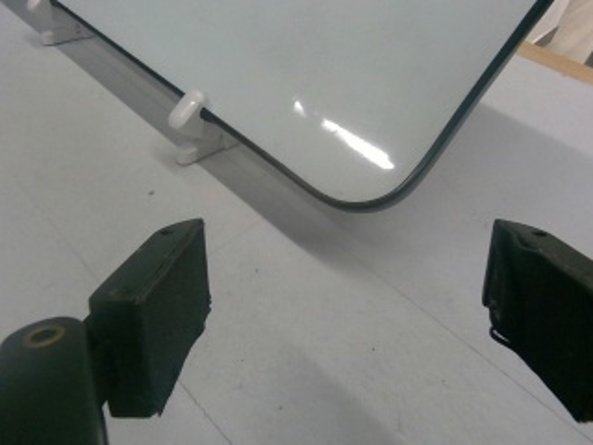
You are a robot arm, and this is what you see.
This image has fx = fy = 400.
- closer one? the spot at pixel x=223, y=95 / the spot at pixel x=102, y=329
Answer in a sentence.
- In this photo, of the spot at pixel x=223, y=95 and the spot at pixel x=102, y=329, the one closer to the camera is the spot at pixel x=102, y=329.
- Of the spot at pixel x=391, y=234 and the spot at pixel x=173, y=139, which lies nearer to the camera? Answer in a sentence.
- Between the spot at pixel x=391, y=234 and the spot at pixel x=173, y=139, the one closer to the camera is the spot at pixel x=391, y=234.
- How far back from the lens is the spot at pixel x=395, y=414? Answer in a sentence.
- From where the picture was taken, the spot at pixel x=395, y=414 is about 14.5 cm away.
- Please determine how far apart the spot at pixel x=391, y=234 and the spot at pixel x=340, y=382 are. Answer in a sentence.
- The distance separating the spot at pixel x=391, y=234 and the spot at pixel x=340, y=382 is roughly 8.2 cm.
- So how far away from us is the spot at pixel x=212, y=390 in this picture? Answer in a sentence.
- The distance between the lens and the spot at pixel x=212, y=390 is 14.7 cm.
- Report the depth value at the spot at pixel x=340, y=382. Answer in a sentence.
- The spot at pixel x=340, y=382 lies at roughly 15.1 cm from the camera.
- From the spot at pixel x=223, y=95, how far is the spot at pixel x=212, y=390? Answer in a sentence.
- Going straight from the spot at pixel x=223, y=95 to the spot at pixel x=212, y=390 covers 13.8 cm.
- How far would I have to move to get from the spot at pixel x=395, y=414 to the spot at pixel x=173, y=139 in a straight line? Answer in a sentence.
- The straight-line distance between the spot at pixel x=395, y=414 and the spot at pixel x=173, y=139 is 18.5 cm.
